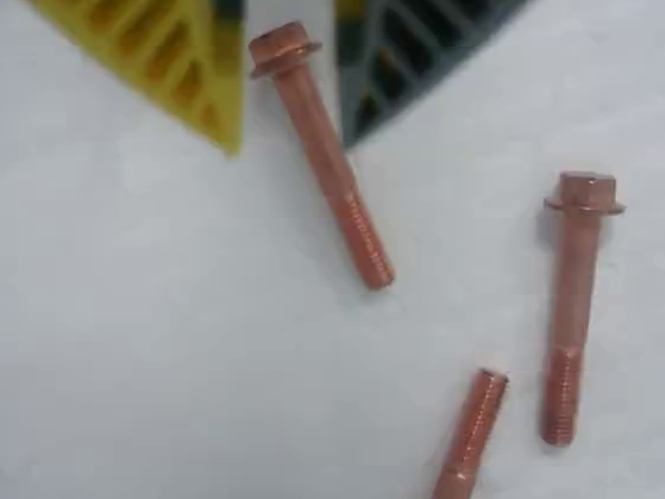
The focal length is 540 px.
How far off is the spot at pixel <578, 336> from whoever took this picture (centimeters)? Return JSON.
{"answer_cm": 29.4}

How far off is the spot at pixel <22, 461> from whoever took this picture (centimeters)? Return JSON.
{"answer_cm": 30.0}

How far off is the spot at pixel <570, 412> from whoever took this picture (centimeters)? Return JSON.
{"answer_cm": 28.6}

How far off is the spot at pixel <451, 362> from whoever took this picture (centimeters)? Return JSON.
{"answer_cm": 30.0}

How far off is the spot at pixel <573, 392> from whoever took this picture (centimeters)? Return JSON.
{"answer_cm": 28.8}

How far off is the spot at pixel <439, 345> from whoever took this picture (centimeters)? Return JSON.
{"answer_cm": 30.3}

